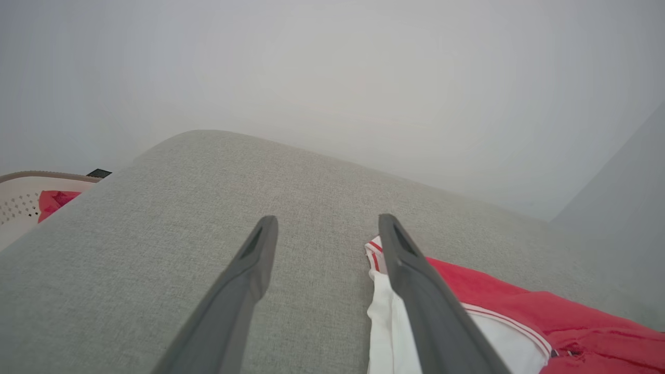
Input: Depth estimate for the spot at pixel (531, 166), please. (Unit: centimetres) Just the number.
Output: 65.6
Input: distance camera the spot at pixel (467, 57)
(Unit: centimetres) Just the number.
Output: 52.9
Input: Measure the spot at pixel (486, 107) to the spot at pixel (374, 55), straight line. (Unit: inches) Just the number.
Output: 11.3
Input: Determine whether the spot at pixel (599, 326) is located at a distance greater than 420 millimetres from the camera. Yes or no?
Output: no
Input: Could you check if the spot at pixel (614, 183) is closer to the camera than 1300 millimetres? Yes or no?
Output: yes
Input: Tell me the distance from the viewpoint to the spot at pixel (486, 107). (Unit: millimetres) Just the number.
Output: 589
